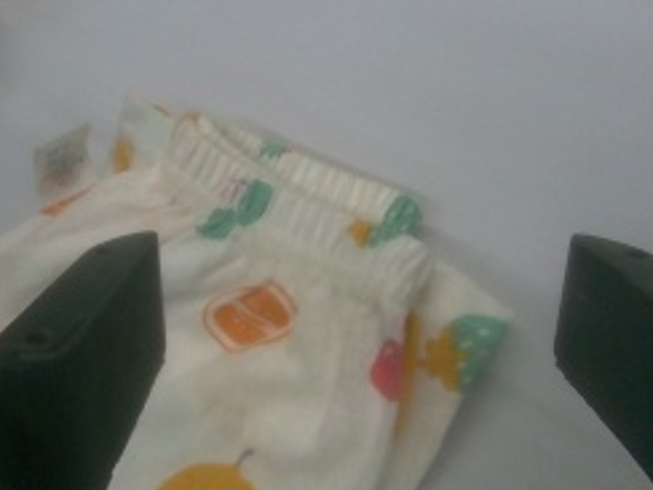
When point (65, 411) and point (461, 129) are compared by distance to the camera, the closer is point (65, 411).
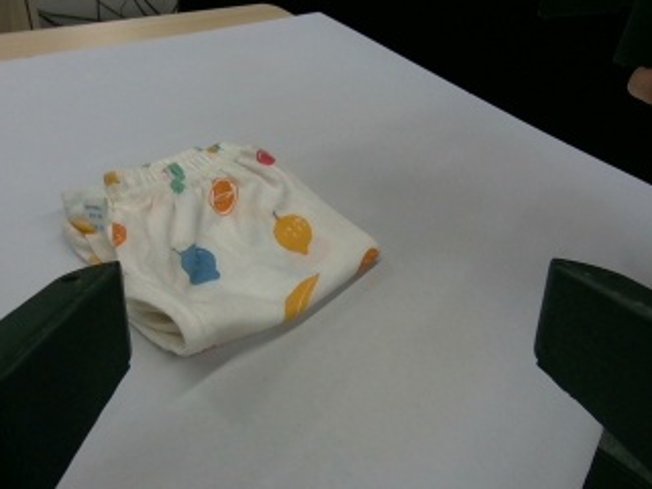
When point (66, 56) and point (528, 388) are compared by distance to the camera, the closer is point (528, 388).
